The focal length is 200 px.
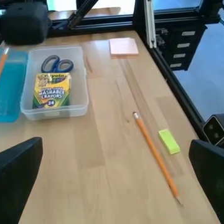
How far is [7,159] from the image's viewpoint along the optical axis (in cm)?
7.5

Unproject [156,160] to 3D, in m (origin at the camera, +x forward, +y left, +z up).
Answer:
(0.358, -0.077, -0.085)

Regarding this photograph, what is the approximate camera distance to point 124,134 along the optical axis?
390 mm

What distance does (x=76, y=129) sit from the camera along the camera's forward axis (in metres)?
0.391

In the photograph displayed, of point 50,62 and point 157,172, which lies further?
point 50,62

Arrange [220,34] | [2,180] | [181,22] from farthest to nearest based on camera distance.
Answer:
[220,34], [181,22], [2,180]

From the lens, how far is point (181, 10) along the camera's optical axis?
27.53 inches

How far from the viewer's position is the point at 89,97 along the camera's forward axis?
0.449 meters

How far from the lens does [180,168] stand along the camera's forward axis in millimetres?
352

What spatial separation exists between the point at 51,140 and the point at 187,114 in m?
0.284

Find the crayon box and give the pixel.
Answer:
(50,88)

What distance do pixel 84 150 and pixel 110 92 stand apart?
16.0cm

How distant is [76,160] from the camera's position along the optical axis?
349 millimetres

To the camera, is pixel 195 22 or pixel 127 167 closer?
pixel 127 167

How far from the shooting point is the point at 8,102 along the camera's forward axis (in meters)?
0.416

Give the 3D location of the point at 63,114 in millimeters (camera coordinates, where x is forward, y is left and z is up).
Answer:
(397, 97, -6)

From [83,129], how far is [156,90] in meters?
0.198

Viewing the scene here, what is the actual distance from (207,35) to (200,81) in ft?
2.793
